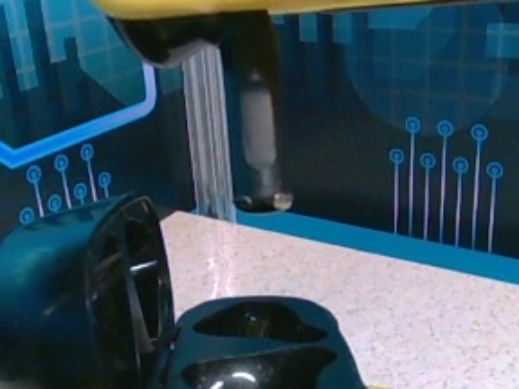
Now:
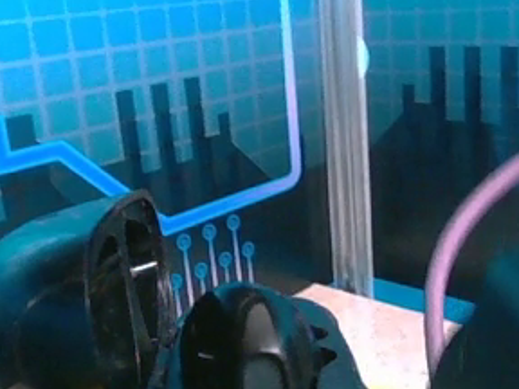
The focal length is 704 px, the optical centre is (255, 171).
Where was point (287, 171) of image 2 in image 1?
[142, 98]
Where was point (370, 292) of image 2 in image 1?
[231, 216]
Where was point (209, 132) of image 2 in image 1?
[55, 58]
